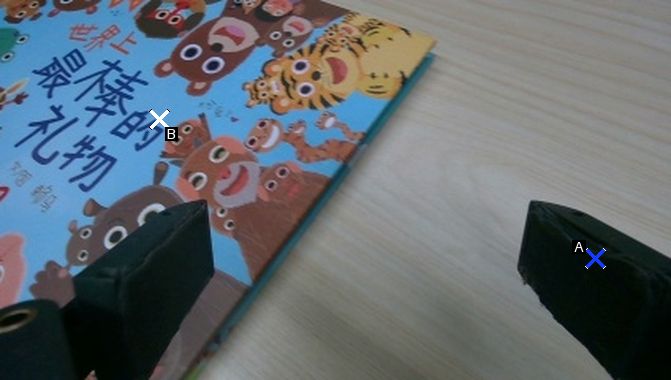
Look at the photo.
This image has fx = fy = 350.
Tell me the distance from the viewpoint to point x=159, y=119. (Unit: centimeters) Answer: About 16.1 cm.
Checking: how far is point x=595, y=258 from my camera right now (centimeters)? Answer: About 6.6 cm.
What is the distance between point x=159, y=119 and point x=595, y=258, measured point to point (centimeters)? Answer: About 17.0 cm.
